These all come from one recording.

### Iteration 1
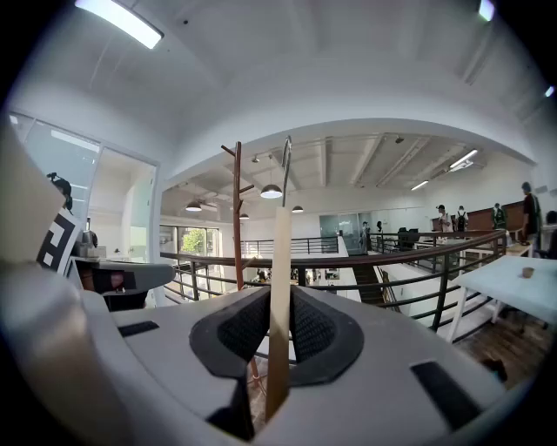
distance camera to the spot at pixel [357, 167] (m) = 4.6
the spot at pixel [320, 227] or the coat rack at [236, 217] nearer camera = coat rack at [236, 217]

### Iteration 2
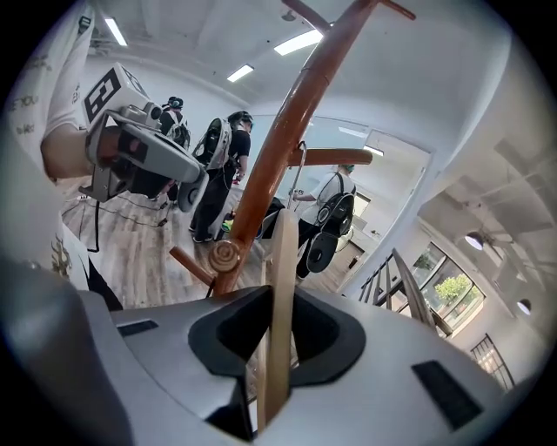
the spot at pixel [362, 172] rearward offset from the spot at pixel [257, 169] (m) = 3.9
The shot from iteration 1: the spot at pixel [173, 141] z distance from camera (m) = 1.8
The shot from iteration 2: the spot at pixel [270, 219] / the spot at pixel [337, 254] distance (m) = 2.7
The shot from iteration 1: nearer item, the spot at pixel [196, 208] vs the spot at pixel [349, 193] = spot at pixel [196, 208]
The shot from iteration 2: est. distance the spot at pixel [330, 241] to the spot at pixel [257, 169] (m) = 1.4
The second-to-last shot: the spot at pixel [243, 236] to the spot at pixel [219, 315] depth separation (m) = 7.4
